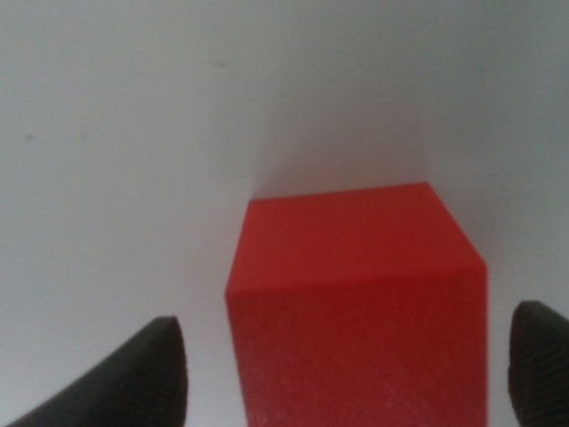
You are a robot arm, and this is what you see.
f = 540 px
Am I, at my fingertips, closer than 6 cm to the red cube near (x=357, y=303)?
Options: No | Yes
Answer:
Yes
